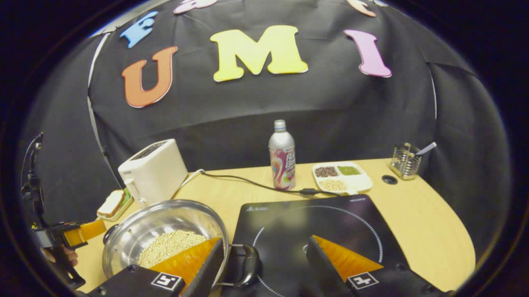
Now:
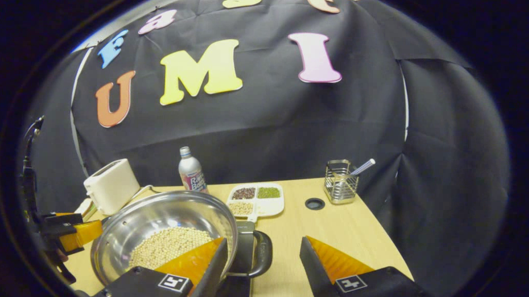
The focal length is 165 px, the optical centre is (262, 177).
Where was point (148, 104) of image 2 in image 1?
[196, 81]
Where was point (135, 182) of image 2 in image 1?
[183, 167]
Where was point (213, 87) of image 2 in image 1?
[277, 67]
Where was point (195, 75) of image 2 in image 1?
[256, 54]
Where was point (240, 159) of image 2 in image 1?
[306, 140]
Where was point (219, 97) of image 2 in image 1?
[282, 78]
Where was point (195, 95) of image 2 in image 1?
[257, 73]
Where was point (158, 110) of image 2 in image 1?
[210, 87]
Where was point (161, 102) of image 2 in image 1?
[216, 78]
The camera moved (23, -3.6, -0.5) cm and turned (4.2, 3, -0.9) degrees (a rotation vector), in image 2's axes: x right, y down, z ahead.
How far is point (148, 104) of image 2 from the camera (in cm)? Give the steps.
Same point in image 1: (196, 81)
Lens distortion: too large to triangulate
Estimated depth ≈ 53.3 cm
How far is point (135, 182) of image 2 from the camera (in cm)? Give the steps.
Same point in image 1: (183, 167)
Lens distortion: too large to triangulate
Estimated depth ≈ 56.3 cm
